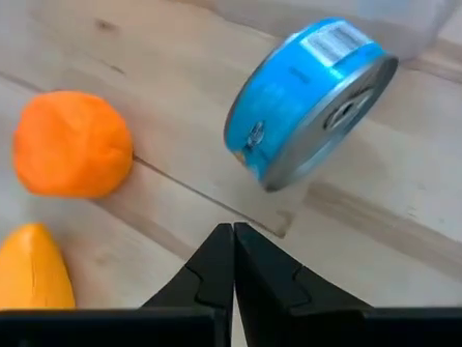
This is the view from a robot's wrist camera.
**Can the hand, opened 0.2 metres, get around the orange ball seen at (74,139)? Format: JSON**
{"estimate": true}

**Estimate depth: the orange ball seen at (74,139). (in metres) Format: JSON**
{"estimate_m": 0.200}

